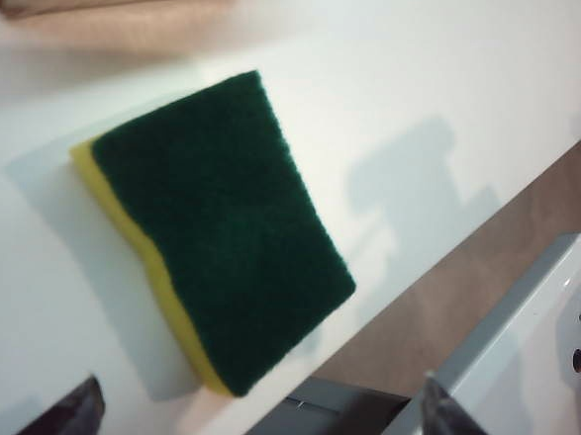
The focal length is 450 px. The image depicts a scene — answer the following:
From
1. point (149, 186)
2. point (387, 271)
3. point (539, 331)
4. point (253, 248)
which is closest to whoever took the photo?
point (149, 186)

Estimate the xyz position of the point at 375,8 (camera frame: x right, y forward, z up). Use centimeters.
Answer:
(4.8, 25.4, 11.9)

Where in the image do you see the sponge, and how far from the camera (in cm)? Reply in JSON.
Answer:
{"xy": [217, 223], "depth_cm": 16.0}

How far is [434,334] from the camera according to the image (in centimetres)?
125.7

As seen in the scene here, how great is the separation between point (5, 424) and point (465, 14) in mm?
335

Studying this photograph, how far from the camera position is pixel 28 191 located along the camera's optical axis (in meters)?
0.153

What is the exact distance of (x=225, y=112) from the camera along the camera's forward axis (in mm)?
163

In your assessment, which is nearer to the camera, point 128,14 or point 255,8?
point 128,14

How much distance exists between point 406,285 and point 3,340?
0.641 ft

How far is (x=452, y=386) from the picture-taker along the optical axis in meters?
0.298

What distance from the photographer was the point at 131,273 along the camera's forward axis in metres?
0.170

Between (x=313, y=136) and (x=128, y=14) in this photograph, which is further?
(x=313, y=136)

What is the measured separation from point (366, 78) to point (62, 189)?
0.540ft

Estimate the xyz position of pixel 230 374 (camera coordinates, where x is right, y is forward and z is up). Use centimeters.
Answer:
(-2.1, 15.8, -5.5)

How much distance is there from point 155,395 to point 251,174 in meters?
0.092

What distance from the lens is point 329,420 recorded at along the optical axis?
0.464 m

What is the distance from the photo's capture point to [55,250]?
0.513ft

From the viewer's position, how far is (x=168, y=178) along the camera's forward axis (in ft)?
0.492
